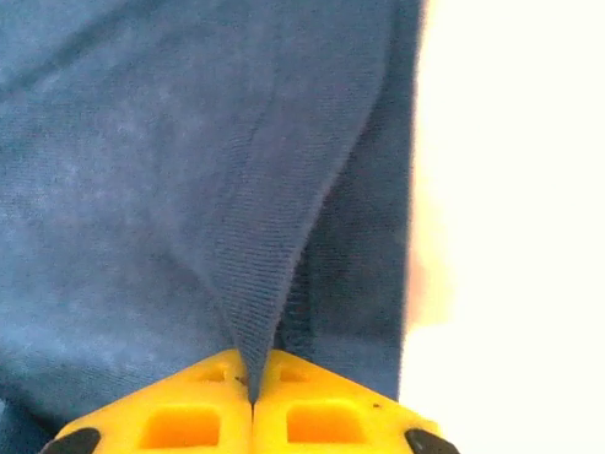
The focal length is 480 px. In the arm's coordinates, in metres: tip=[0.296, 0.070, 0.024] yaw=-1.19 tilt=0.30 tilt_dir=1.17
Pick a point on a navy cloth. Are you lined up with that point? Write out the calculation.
Navy cloth: at (106, 140)
Where the gripper would land: (266, 343)
Offset right in the picture ~ -0.037 m
Offset up in the picture ~ 0.043 m
Picture right, in the arm's axes = (cos(yaw), sin(yaw)) = (cos(-1.19), sin(-1.19)) = (0.372, -0.928)
Picture up, in the arm's axes = (-sin(yaw), cos(yaw)) = (0.928, 0.372)
Move = offset right * picture right + offset up * picture up = -0.037 * (0.372, -0.928) + 0.043 * (0.928, 0.372) = (0.026, 0.050) m
Goal = tip + move = (0.296, 0.070) + (0.026, 0.050) = (0.322, 0.120) m
Distance to move = sqrt(0.026**2 + 0.050**2) = 0.056 m
Lined up (within 0.02 m)? 0.056 >= 0.02, so no
